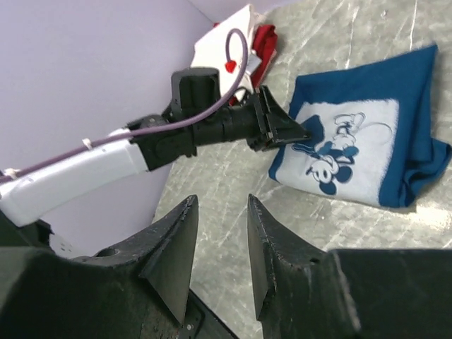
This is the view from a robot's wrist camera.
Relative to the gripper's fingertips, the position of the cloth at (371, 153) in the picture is higher.
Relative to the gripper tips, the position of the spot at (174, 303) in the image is lower.
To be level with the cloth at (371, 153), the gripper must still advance 18 cm.
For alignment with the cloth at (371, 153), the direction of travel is right.
